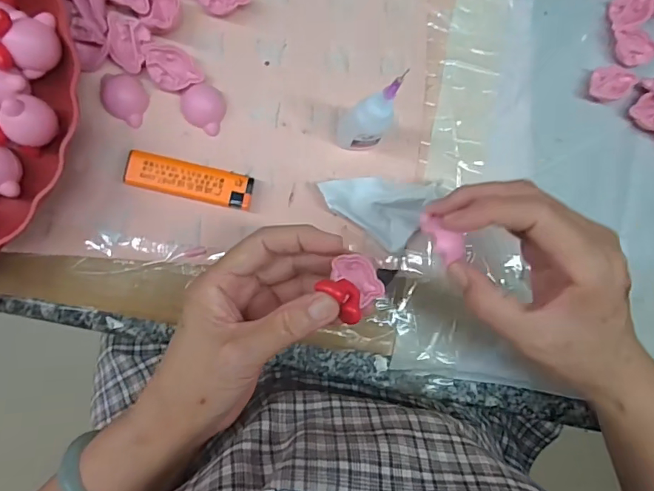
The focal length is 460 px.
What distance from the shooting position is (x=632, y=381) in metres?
0.241

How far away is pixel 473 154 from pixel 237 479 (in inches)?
10.36

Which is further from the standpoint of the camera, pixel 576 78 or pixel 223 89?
pixel 576 78

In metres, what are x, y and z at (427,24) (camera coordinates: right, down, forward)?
(0.075, -0.165, 0.341)

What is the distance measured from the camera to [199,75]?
0.999 feet

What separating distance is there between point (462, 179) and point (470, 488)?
0.661 feet

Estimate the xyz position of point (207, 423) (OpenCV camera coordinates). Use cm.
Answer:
(-6.3, 9.3, 23.9)

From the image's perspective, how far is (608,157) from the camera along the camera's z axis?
13.98 inches

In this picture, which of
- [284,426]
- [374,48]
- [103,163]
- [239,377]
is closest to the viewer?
[239,377]

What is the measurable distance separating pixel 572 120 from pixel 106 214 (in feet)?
1.140

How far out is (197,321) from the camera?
241 mm

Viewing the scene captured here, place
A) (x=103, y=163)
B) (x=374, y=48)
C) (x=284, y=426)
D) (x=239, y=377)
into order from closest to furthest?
(x=239, y=377)
(x=284, y=426)
(x=103, y=163)
(x=374, y=48)

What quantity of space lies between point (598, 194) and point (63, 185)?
0.384 m

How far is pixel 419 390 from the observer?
1.094ft

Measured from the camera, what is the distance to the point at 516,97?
34.5 cm

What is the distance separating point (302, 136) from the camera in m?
0.319

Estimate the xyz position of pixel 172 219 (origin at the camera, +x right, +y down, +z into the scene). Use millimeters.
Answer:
(-104, -18, 306)

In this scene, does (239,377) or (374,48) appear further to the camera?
(374,48)

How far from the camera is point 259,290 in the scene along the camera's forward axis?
0.271 m

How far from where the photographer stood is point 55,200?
0.294 meters

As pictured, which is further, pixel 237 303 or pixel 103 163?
pixel 103 163

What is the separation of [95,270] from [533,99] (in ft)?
1.107

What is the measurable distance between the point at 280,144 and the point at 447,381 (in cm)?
21.1
